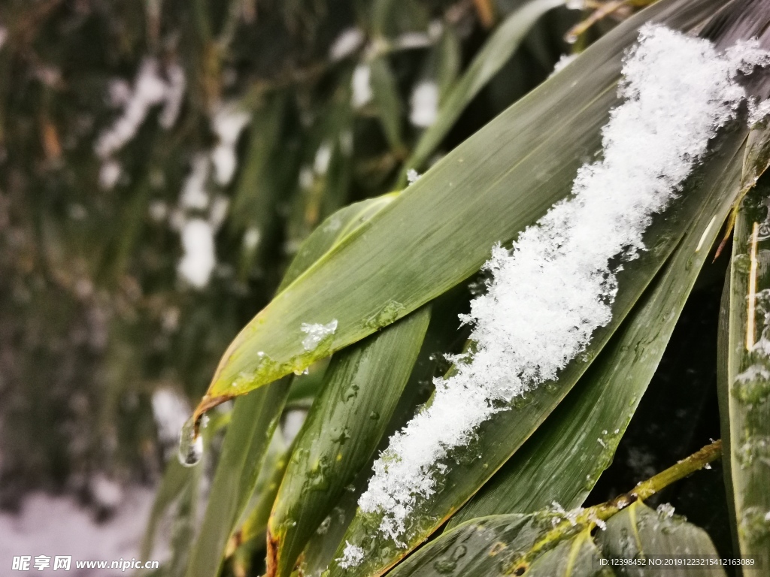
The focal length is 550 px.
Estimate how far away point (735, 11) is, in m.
0.10
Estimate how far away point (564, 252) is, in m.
0.10
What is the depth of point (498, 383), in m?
0.10
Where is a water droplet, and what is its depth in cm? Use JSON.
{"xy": [190, 445], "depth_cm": 10.9}
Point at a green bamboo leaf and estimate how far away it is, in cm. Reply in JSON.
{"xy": [609, 378], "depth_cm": 9.6}
